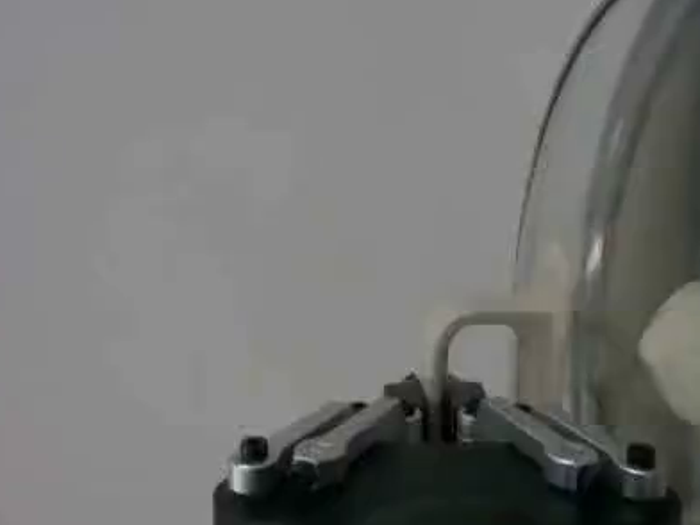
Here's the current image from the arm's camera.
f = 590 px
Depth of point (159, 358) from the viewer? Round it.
54cm.
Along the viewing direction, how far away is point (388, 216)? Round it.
49cm.
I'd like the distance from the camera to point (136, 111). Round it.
48cm.
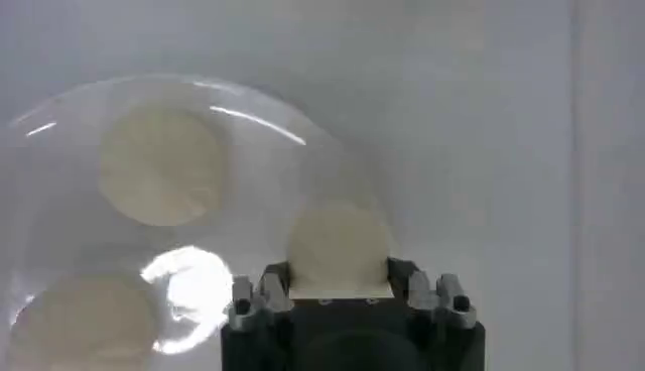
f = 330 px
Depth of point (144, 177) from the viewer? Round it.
23cm.
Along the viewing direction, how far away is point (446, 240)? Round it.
29cm.
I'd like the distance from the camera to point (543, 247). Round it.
32cm.
